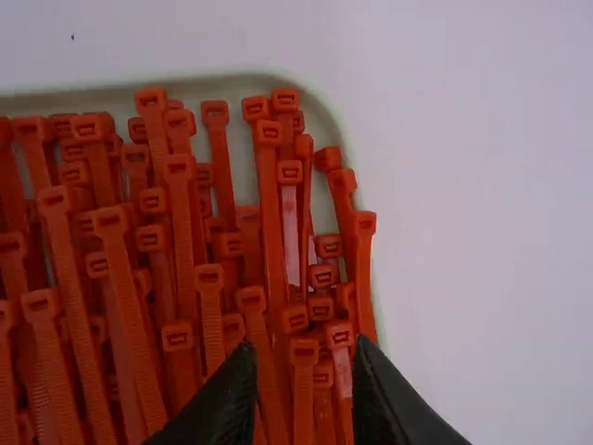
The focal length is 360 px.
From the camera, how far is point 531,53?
16.2 centimetres

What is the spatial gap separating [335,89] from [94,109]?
0.287 feet

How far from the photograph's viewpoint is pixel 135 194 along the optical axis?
0.118 m

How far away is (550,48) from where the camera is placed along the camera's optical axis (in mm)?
164

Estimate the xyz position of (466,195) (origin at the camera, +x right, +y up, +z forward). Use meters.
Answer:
(0.068, 0.013, 0.152)

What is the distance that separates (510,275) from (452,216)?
0.120 feet

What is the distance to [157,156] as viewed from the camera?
0.383 feet

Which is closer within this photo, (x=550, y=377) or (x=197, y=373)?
(x=197, y=373)

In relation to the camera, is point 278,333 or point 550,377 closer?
point 278,333

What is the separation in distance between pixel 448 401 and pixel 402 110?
0.120m

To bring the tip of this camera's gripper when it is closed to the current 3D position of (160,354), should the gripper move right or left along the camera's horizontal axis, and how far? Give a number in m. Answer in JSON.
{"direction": "left", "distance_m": 0.046}

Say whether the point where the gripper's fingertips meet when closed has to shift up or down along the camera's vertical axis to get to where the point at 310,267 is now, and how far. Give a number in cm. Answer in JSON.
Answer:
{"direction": "up", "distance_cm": 2.0}

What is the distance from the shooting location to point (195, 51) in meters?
0.134

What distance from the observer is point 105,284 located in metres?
0.110

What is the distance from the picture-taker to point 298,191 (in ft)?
0.428

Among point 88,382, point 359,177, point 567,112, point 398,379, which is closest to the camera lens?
point 398,379

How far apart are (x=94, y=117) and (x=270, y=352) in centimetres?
9.4

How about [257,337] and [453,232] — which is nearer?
[257,337]

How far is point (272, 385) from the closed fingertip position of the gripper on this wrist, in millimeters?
32

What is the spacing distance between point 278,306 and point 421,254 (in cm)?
6.3

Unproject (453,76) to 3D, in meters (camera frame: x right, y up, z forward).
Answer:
(0.064, 0.064, 0.154)

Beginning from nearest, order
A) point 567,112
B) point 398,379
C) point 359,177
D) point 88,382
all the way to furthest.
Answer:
point 398,379 → point 88,382 → point 359,177 → point 567,112

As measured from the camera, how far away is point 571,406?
0.511 ft

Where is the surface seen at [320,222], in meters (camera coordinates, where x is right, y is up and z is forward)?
(0.006, 0.001, 0.135)

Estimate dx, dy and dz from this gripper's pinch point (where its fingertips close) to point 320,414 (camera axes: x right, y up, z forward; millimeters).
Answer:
(5, -30, 27)

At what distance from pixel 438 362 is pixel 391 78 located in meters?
0.118

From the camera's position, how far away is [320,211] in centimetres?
13.6
